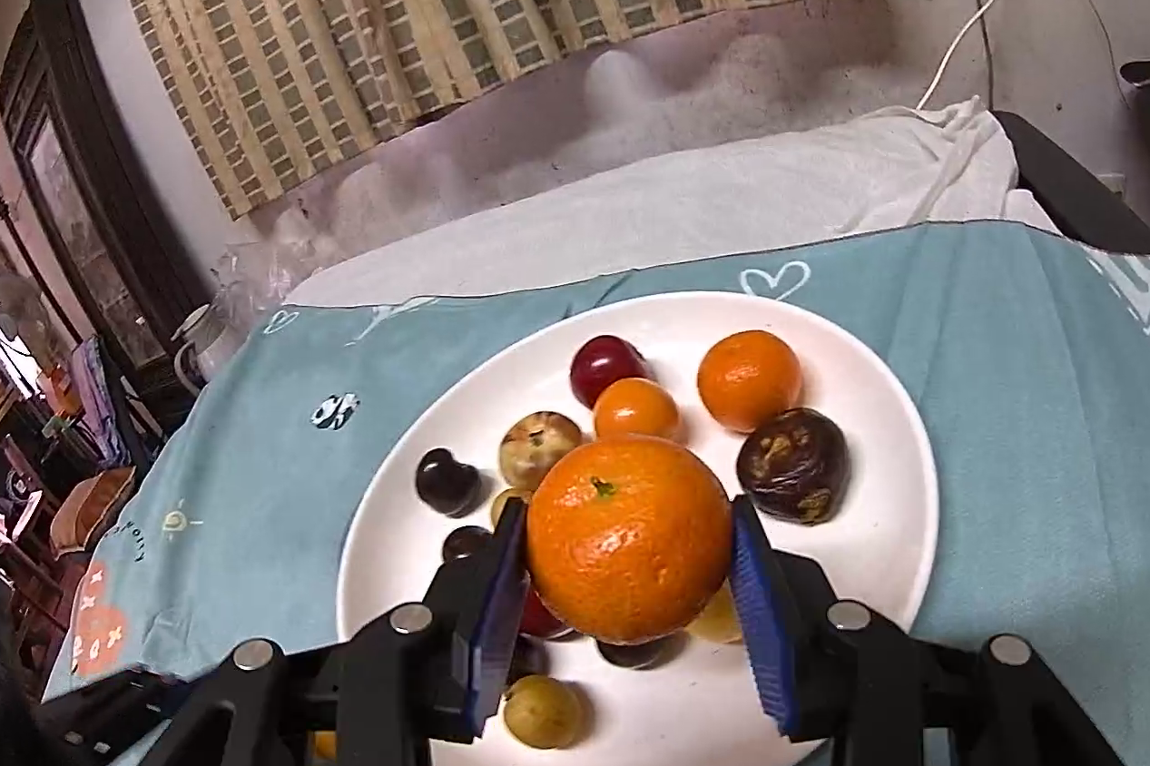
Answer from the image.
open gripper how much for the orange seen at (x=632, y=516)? 4.0 cm
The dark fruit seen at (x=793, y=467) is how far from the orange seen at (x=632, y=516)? 11.5 cm
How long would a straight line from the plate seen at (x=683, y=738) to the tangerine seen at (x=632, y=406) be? 13.7 cm
